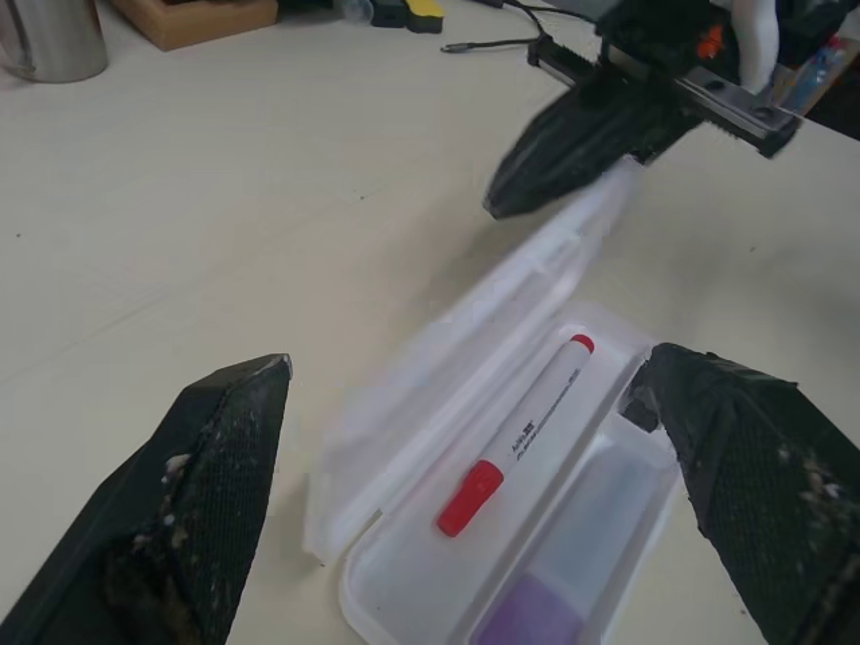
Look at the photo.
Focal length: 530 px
| distance camera to the red marker @ (520, 429) | 10 inches. |
